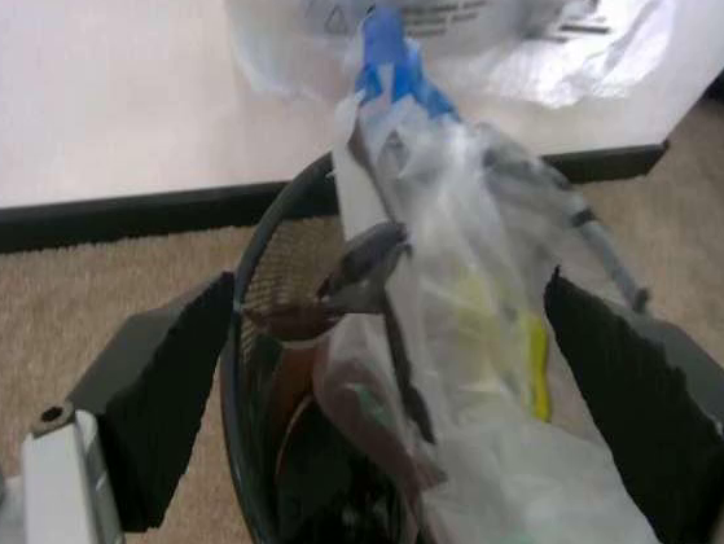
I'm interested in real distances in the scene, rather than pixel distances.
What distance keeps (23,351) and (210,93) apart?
27.2cm

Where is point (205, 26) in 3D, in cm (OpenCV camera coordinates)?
(-12.9, -15.1, 34.4)

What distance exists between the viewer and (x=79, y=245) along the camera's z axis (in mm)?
461

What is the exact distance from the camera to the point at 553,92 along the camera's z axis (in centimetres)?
38.3

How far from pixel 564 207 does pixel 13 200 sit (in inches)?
19.19

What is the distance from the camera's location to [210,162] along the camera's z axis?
0.45 m

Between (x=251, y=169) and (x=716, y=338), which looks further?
(x=716, y=338)

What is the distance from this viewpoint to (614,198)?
0.68 m

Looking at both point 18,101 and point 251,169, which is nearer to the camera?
point 18,101

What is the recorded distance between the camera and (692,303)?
0.62 m

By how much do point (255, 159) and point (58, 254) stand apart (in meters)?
0.23

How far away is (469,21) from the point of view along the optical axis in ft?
1.12

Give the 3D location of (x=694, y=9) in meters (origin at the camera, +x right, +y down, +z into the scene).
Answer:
(0.388, -0.229, 0.502)

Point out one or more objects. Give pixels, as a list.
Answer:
- bag (472, 365)

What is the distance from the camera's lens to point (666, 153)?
0.75m

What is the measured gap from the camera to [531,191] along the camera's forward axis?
259mm

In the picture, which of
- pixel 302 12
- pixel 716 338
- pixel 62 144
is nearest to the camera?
pixel 302 12

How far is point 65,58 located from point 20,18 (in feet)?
0.11
